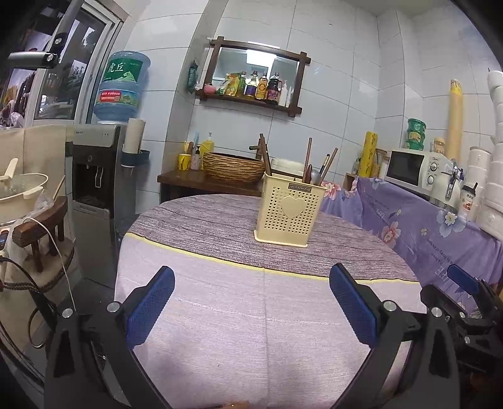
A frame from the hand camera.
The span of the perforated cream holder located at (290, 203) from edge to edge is 0.133 m.
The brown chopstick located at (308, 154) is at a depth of 0.471 m.
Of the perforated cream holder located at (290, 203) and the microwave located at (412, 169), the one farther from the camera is the microwave.
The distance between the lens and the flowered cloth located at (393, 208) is 0.839 m.
